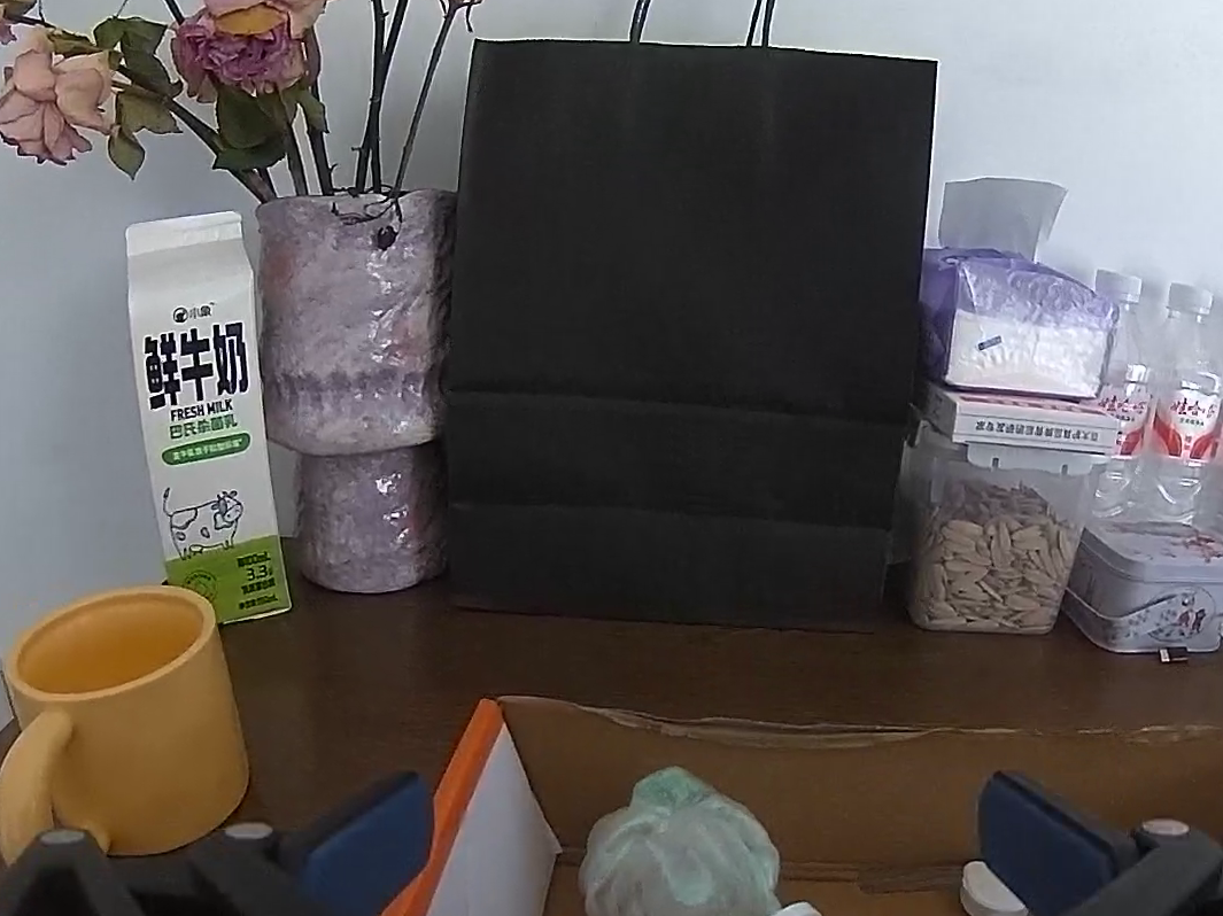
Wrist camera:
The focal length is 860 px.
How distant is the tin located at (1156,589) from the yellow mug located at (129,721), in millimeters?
533 millimeters
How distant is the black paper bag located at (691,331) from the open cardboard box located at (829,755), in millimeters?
254 millimeters
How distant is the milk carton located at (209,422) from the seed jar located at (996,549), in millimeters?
450 millimeters
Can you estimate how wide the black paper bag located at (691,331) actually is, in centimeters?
25.3 centimeters
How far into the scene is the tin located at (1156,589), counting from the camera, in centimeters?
47.6 centimeters
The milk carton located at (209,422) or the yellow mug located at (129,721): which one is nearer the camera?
the yellow mug
